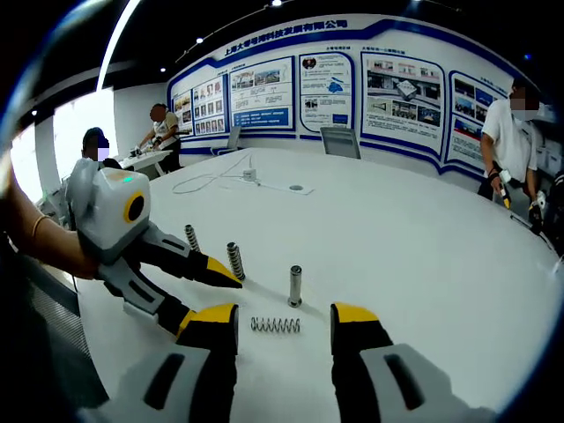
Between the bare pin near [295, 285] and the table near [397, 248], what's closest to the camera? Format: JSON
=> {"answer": "bare pin"}
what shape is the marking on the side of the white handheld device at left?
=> yellow ring with a dark center
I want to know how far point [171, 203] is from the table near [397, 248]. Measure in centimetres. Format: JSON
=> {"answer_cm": 58}
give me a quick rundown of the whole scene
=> A gripper with yellow-tipped jaws is over a white tabletop, with a coil spring lying between the jaws and a few upright metal parts behind it. A second, similar gripper device is held by someone on the left. Other people are around the room, and blue-and-white display panels cover the curved back wall.
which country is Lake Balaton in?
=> Hungary
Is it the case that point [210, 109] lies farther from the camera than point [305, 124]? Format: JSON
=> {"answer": true}
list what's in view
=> Yellow-tipped grippers, springs, a metal pin, a white table, a white cable, chairs, people and wall posters.
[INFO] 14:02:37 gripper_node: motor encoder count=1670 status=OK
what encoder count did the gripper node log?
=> 1670
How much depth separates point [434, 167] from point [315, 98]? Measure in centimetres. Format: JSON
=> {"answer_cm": 37}
